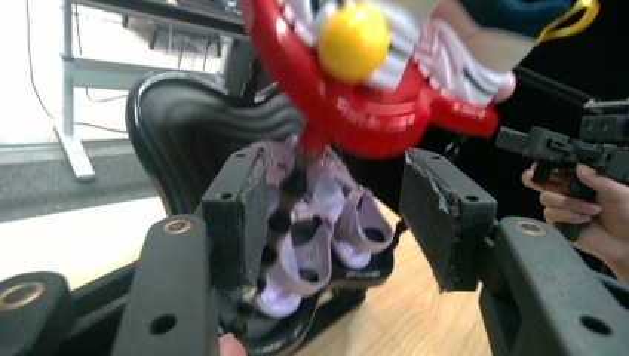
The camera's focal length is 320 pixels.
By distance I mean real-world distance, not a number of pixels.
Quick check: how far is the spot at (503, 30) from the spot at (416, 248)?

49.0 centimeters.

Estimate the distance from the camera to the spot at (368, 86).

17.1 centimeters.

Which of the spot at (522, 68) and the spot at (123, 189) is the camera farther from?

The spot at (123, 189).

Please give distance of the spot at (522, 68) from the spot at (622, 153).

93.9 centimeters.

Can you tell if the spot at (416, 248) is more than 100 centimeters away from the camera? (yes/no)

No.

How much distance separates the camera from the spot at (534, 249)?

6.5 centimeters.

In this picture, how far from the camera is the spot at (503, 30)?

24.8 centimeters.

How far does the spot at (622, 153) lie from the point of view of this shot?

35.4 centimeters.

